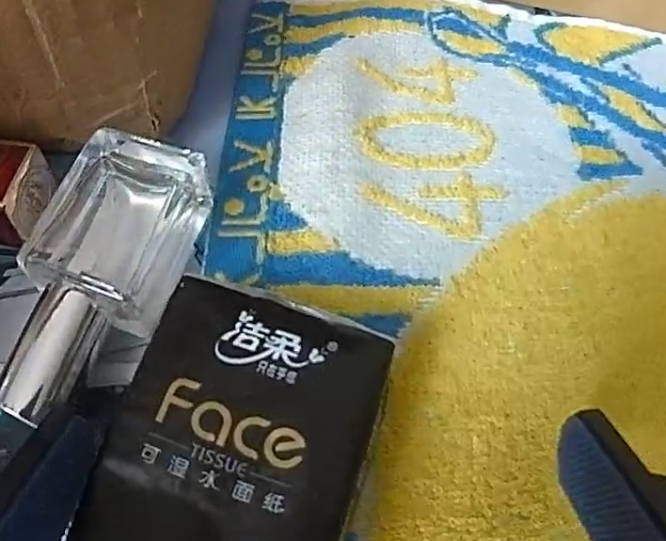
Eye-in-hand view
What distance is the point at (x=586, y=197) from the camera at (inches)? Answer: Depth: 6.4 inches.
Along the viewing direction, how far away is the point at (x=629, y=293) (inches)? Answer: 5.8 inches, roughly.
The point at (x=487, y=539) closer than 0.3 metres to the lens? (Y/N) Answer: Y
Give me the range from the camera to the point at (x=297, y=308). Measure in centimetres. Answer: It's roughly 11.8 centimetres from the lens.
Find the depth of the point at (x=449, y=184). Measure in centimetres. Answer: It's about 16.0 centimetres away.
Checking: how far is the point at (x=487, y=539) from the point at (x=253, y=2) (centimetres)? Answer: Roughly 18.8 centimetres.
